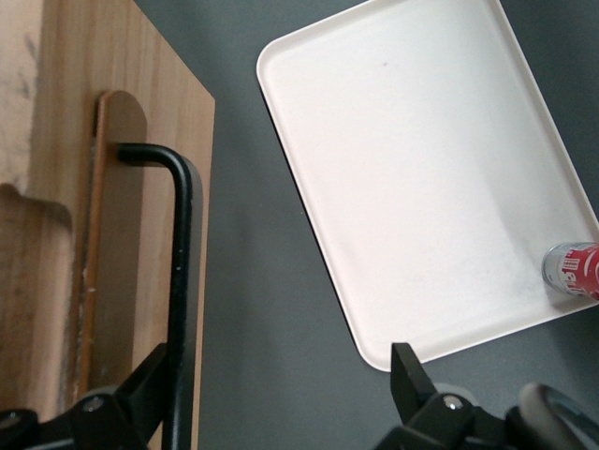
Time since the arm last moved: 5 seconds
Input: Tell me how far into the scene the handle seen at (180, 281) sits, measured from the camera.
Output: 132 millimetres
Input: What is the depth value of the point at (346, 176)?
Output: 398 millimetres
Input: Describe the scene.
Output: A wooden piece with a black handle stands on the left, over a dark grey surface. On the right is a white tray with a red and silver can near its corner. Black gripper parts show along the bottom edge.
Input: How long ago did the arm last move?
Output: 5 seconds ago.
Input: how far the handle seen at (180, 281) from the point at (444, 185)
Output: 327 millimetres
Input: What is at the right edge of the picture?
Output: A red and silver can.
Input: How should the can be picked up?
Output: Grip it gently around its sides so it doesn't get dented.
